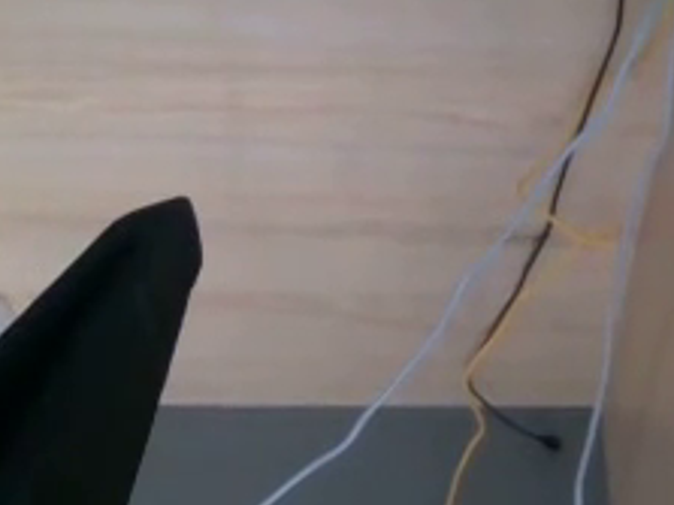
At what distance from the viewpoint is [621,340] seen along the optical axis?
1.087 metres

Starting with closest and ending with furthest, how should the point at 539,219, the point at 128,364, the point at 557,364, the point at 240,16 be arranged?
the point at 128,364 < the point at 240,16 < the point at 539,219 < the point at 557,364

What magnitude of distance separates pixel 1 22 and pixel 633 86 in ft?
1.833

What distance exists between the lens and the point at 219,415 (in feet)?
4.251

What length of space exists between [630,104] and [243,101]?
360mm

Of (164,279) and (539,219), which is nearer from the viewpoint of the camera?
(164,279)

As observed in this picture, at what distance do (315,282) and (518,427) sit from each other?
0.321 meters

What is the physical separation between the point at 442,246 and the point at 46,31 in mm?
429

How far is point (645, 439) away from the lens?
3.194 ft

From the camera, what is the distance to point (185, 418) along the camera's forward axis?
1.300 metres

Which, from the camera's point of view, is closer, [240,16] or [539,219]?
[240,16]

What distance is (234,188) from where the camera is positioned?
3.453 ft

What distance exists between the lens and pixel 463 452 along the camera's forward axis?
1221mm

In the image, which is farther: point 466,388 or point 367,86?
point 466,388

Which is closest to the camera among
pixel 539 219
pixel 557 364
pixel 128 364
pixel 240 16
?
pixel 128 364

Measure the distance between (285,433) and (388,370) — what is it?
152mm

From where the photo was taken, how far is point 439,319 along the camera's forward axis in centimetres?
115.8

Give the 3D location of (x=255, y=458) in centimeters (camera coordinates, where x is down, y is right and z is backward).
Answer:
(25.0, -9.2, -125.2)

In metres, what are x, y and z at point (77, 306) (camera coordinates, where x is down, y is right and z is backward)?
(0.006, -0.025, -0.107)

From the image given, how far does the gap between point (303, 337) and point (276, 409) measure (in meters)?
0.138

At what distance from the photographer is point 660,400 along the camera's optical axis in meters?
0.902

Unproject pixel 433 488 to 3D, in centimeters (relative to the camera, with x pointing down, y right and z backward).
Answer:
(28.2, 11.9, -119.6)

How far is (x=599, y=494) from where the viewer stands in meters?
1.163
